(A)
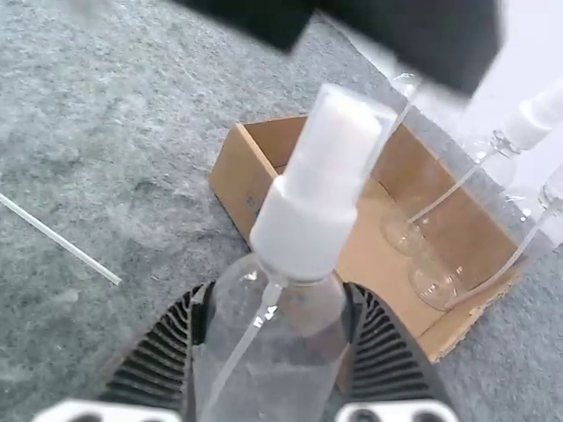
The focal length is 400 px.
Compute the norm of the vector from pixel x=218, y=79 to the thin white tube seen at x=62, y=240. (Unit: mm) 196 mm
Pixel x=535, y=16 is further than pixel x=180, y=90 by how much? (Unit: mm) 70 mm
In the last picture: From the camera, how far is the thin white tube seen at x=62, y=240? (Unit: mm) 201 mm
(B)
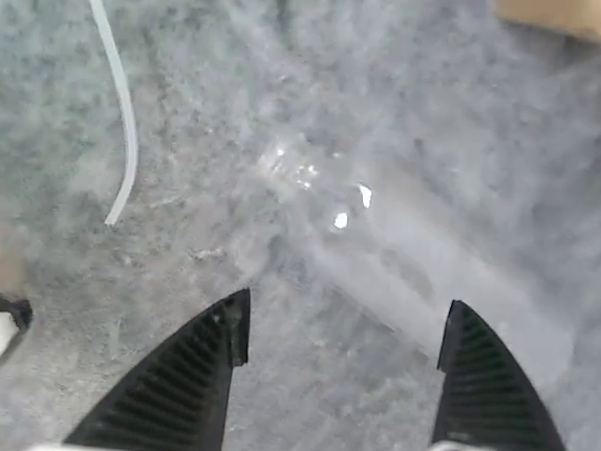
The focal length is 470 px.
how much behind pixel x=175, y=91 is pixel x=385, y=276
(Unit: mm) 25 mm
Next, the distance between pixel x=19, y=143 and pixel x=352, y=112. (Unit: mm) 112 mm
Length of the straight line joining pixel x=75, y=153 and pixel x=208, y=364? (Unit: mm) 96 mm
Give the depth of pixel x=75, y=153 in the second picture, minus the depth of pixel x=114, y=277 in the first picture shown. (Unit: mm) -39 mm
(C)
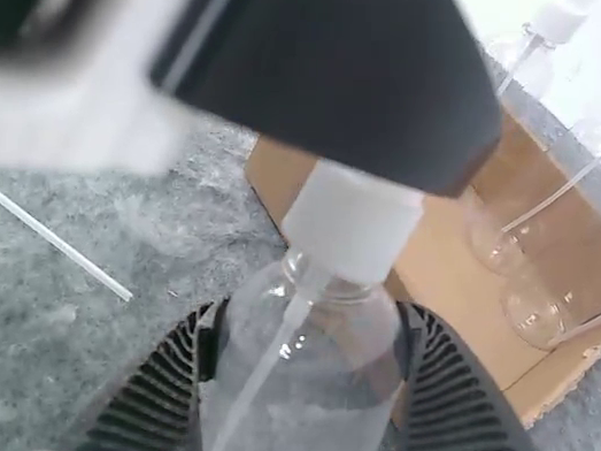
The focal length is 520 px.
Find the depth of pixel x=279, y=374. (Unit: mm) 109 mm
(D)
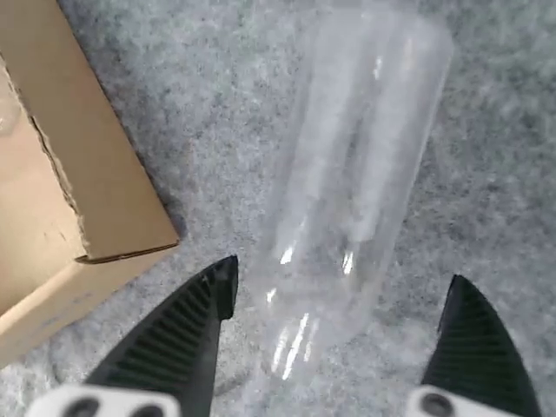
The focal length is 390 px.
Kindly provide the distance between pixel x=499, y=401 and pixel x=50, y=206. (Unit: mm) 216 mm
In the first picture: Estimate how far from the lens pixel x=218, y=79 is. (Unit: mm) 339 mm
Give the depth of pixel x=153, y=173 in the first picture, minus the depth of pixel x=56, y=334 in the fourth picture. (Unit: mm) 38 mm
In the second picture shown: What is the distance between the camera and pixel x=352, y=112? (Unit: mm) 155 mm
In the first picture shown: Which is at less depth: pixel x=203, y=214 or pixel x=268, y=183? Pixel x=268, y=183
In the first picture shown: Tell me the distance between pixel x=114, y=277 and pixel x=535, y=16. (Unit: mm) 430 mm
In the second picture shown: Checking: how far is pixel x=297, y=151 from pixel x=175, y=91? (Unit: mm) 43 mm
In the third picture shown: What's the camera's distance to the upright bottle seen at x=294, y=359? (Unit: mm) 108 mm
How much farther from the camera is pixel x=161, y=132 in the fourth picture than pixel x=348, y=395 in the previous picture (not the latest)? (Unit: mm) 72 mm
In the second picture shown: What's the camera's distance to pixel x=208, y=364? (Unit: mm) 105 mm
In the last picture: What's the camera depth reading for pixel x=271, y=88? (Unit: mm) 158 mm
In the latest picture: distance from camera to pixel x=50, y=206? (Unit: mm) 208 mm
